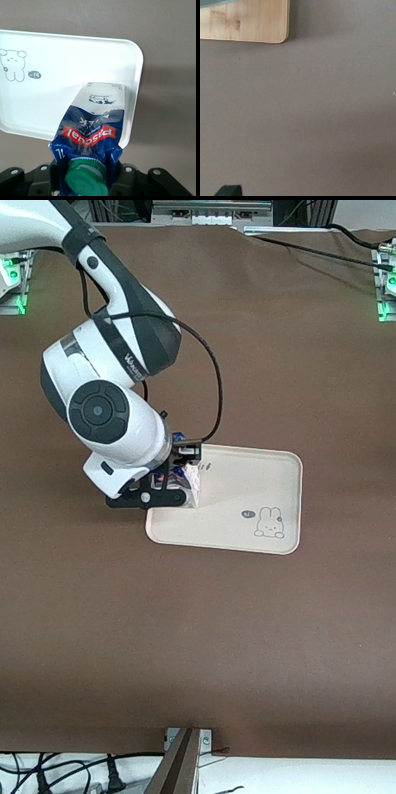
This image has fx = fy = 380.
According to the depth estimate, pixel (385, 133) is 0.567 meters from the camera.
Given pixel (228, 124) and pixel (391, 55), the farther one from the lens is pixel (228, 124).
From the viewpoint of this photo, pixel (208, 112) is 0.633 meters away.
